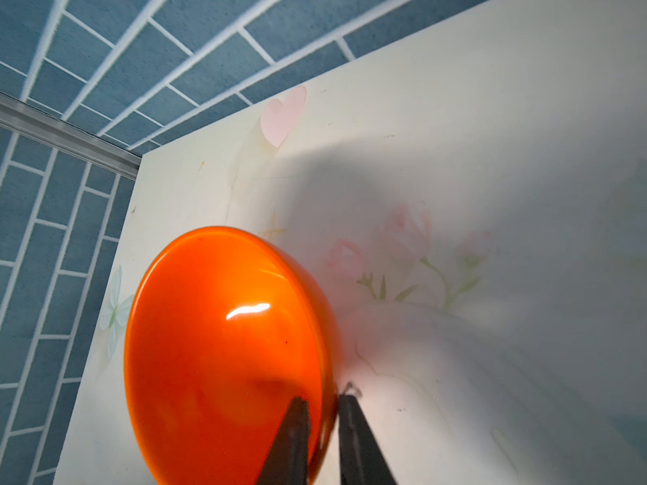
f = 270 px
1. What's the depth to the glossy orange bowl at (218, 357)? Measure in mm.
129mm
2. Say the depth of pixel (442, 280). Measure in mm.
126mm
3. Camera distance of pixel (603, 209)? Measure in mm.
102mm
